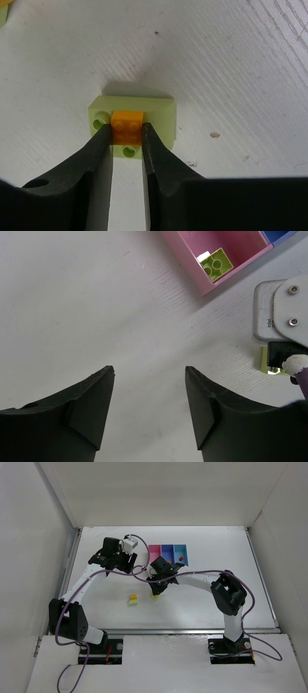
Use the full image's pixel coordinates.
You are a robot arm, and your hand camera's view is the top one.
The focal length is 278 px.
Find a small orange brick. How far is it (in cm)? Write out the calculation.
Position in the image: (127, 120)
Endpoints: (126, 145), (127, 111)
Span in the image = sqrt((127 - 126)**2 + (145 - 111)**2) = 34 px
Physical span ~ 1.8 cm
Depth = focal length * physical span / span in the image = 278 * 1.8 / 34 = 14.7 cm
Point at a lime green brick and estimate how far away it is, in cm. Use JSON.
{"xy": [160, 117], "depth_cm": 15.3}
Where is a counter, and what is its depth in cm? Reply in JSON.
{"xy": [227, 29], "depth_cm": 14.4}
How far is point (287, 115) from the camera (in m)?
0.154
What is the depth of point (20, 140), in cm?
20.6
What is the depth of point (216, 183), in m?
0.034
